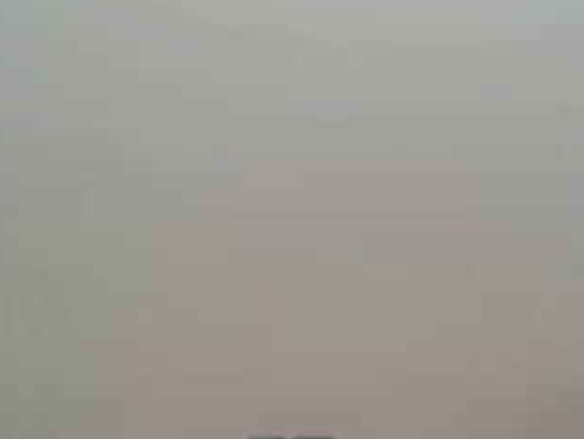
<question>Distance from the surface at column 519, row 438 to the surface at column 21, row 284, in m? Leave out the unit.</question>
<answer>0.356</answer>
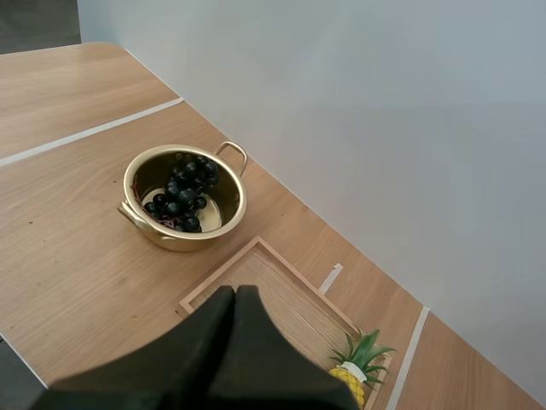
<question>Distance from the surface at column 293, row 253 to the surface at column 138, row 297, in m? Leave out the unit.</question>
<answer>0.243</answer>
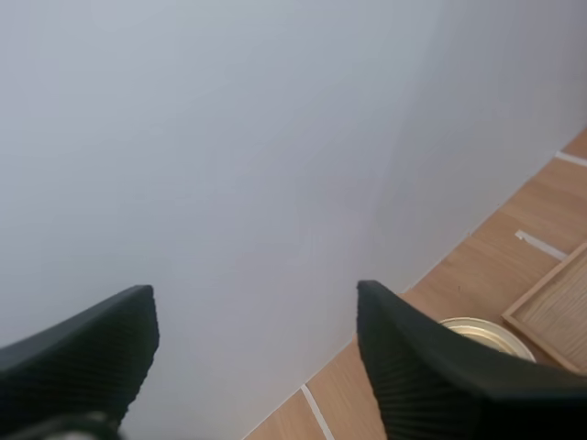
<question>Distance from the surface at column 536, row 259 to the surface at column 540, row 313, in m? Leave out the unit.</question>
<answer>0.092</answer>
